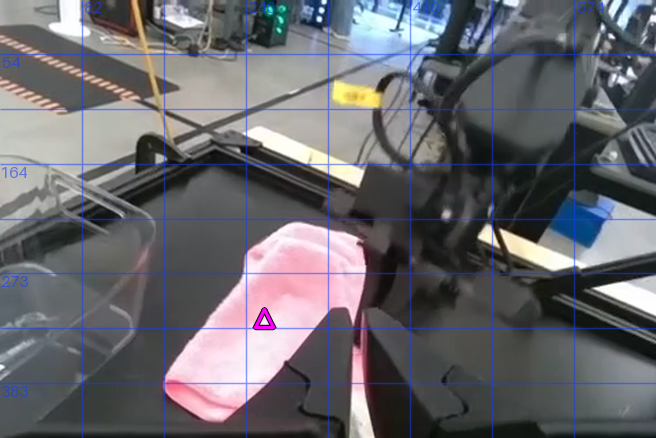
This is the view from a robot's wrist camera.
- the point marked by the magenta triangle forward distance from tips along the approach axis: 286 millimetres
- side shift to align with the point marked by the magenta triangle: Left: 60 millimetres
